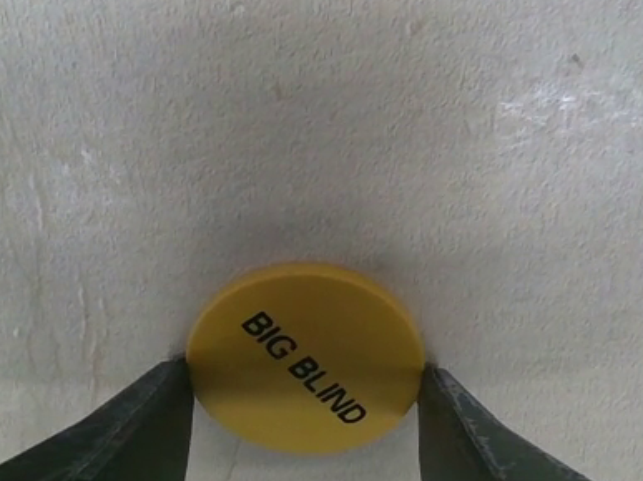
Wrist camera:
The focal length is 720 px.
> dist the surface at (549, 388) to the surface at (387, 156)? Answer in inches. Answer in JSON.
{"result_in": 2.6}
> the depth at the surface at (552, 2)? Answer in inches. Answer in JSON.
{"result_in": 4.4}
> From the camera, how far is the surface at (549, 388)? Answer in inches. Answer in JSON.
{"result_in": 6.0}
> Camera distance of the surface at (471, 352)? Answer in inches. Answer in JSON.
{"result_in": 5.8}
